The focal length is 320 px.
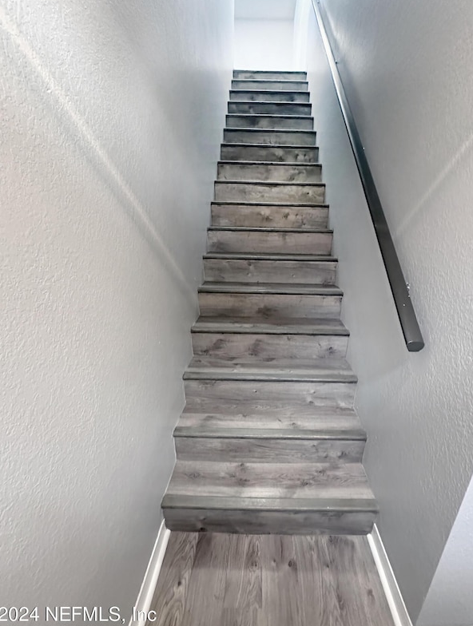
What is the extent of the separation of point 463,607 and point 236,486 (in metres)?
0.75

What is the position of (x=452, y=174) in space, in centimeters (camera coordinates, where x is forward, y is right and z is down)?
(77, 53, -34)

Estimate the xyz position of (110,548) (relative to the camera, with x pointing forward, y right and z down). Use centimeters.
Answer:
(80, -31, 58)

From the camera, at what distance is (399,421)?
1044 millimetres

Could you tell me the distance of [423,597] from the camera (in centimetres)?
89

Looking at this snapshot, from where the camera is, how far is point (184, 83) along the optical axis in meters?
1.40

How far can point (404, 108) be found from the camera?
3.36ft

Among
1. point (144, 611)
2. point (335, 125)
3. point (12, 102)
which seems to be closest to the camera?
point (12, 102)

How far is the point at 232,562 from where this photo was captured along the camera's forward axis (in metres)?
1.16

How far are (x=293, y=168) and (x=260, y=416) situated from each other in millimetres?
1896

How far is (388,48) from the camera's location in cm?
114

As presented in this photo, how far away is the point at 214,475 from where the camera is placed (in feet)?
4.37

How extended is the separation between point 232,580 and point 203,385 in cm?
70

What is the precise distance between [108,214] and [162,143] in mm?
532

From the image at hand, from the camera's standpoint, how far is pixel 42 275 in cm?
52

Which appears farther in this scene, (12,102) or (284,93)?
(284,93)

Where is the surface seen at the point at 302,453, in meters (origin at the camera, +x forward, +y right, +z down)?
(1.35, 0.28, 0.59)

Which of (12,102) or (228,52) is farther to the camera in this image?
(228,52)

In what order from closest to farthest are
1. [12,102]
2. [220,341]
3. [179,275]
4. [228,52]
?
[12,102]
[179,275]
[220,341]
[228,52]

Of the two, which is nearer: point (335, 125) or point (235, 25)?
point (335, 125)

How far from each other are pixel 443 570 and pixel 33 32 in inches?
56.2

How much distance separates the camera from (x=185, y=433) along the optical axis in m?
1.35

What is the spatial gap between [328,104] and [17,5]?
2.34 meters
